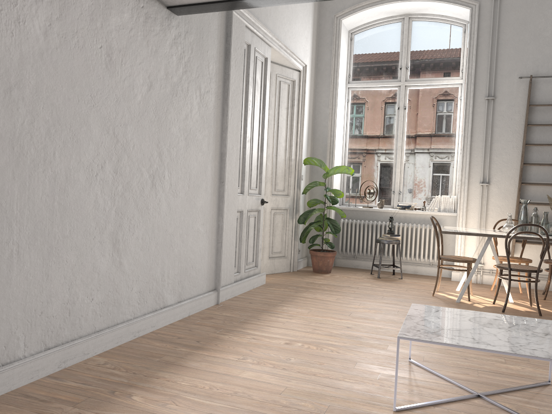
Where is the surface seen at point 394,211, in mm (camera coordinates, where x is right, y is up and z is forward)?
(1774, 1, 7135)

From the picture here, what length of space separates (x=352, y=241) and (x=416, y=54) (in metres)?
3.01

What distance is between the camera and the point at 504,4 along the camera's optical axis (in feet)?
20.9

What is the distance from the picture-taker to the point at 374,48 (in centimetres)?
751

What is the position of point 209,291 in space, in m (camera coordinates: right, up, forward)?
(-0.63, -0.76, 4.52)

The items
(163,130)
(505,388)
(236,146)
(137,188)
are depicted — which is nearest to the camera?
(505,388)

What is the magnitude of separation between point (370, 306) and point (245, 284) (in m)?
1.36

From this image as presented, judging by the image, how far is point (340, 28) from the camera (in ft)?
23.5

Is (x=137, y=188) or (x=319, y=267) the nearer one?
(x=137, y=188)

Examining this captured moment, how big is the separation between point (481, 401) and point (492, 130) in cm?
474

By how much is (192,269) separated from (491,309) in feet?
10.2

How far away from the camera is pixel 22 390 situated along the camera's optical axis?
250cm

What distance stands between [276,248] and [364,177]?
2.04 metres

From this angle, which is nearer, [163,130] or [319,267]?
[163,130]

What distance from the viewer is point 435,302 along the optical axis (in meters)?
5.19

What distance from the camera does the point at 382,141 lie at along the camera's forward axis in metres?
7.48

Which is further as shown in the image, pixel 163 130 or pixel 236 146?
pixel 236 146

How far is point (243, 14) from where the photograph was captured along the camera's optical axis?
4.84 m

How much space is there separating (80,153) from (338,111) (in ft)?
16.6

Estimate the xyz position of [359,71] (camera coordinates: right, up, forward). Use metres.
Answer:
(1.32, 2.22, 7.60)

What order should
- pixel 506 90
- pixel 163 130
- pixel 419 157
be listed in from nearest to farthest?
pixel 163 130 → pixel 506 90 → pixel 419 157

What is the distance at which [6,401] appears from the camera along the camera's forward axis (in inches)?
93.0

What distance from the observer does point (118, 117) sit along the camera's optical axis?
125 inches
